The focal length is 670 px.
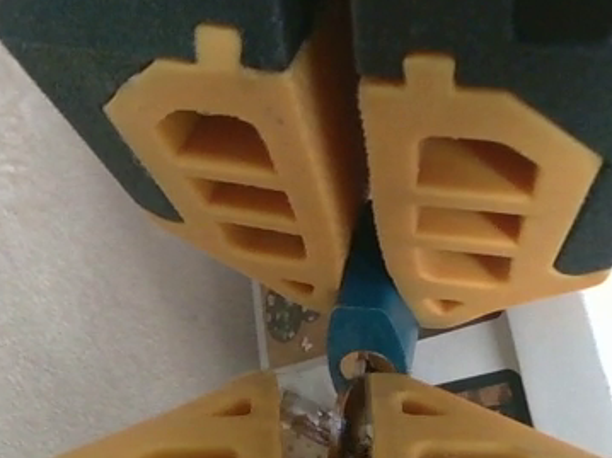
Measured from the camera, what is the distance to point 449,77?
46 millimetres

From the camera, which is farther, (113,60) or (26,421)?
(26,421)

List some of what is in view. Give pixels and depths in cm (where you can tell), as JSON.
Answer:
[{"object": "key", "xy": [340, 428]}, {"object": "padlock", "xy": [369, 324], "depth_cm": 9.0}]

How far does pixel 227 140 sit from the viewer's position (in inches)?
2.64

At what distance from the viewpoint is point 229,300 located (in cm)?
18.3

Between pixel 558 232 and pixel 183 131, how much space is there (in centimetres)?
3.8

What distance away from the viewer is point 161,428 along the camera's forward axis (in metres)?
0.08

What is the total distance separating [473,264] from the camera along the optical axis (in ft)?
0.27

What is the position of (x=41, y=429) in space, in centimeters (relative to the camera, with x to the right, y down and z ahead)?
(-5.5, 4.2, 14.6)

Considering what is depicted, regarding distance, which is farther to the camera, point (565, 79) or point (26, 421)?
point (26, 421)

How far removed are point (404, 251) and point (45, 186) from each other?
4.50 inches

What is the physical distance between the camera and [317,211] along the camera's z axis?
0.07 metres

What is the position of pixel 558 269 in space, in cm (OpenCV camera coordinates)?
(2.7, 0.4, 7.2)

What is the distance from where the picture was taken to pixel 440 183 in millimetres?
61

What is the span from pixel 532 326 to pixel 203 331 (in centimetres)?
8.6

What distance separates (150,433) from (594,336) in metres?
0.07

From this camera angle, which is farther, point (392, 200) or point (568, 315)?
point (568, 315)

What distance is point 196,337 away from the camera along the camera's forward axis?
0.17m
